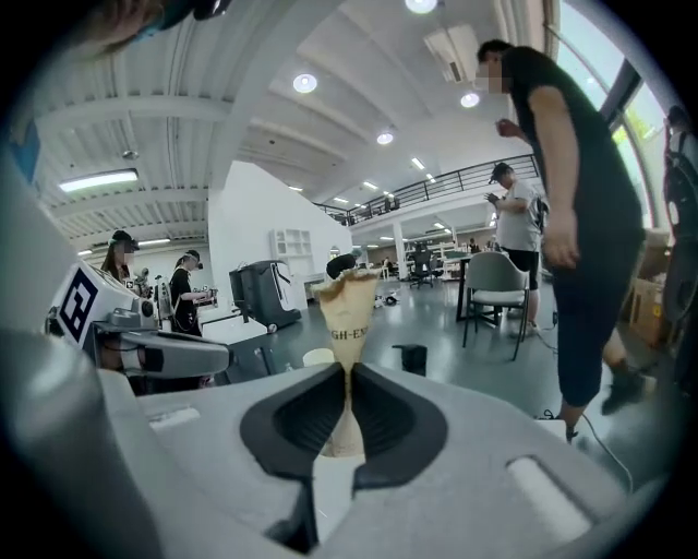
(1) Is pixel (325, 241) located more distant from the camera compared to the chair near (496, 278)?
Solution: yep
